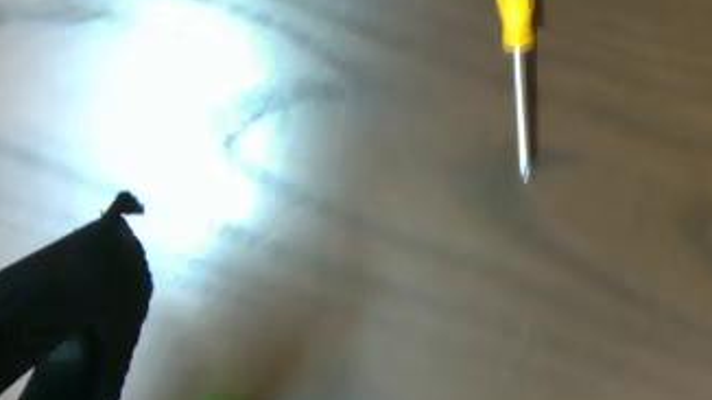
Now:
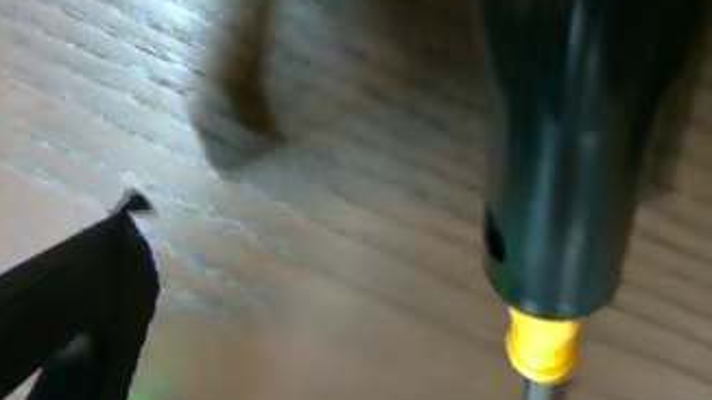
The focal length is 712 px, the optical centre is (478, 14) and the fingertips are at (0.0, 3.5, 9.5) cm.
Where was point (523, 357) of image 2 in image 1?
[508, 32]
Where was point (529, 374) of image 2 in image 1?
[511, 44]
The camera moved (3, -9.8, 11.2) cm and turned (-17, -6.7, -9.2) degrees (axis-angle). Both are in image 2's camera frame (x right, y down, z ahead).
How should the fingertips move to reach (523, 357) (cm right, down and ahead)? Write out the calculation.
In image 1: (508, 32)
Lens distortion: small
Corrected for the turn = (508, 32) rotated by (17, 6.7, 9.2) degrees = (609, -173)
Disparity in y = -173 - 357 = -530 px
Pixels from centre = -173 - 14 = -187 px
Depth = (focal length * move down - pixels from centre * move ahead) / disparity = (712 * (-9.8) - (-187) * 11.2) / (-530) = (-6977.6 - (-2094.4)) / (-530) = -4883.2 / (-530) = 9.2 cm
Right of the camera = (x - centre x) * depth / focal length = (523 - 478) * 9.2 / 712 = 0.6 cm
Down from the camera = (y - centre y) * depth / focal length = (357 - 14) * 9.2 / 712 = 4.4 cm
From the fingertips = (right, down, depth) - fingertips = (0.6, 4.4, 9.2) - (0.0, 3.5, 9.5) = (0.6, 0.9, -0.3) cm
Would the fingertips close on that exact spot? yes
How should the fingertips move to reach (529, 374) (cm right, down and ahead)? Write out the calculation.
In image 1: (511, 44)
Lens distortion: small
Corrected for the turn = (511, 44) rotated by (17, 6.7, 9.2) degrees = (610, -159)
Disparity in y = -159 - 374 = -533 px
Pixels from centre = -159 - 14 = -173 px
Depth = (focal length * move down - pixels from centre * move ahead) / disparity = (712 * (-9.8) - (-173) * 11.2) / (-533) = (-6977.6 - (-1937.6)) / (-533) = -5040 / (-533) = 9.5 cm
Right of the camera = (x - centre x) * depth / focal length = (529 - 478) * 9.5 / 712 = 0.7 cm
Down from the camera = (y - centre y) * depth / focal length = (374 - 14) * 9.5 / 712 = 4.8 cm
From the fingertips = (right, down, depth) - fingertips = (0.7, 4.8, 9.5) - (0.0, 3.5, 9.5) = (0.7, 1.3, 0.0) cm
Would the fingertips close on that exact spot? maybe
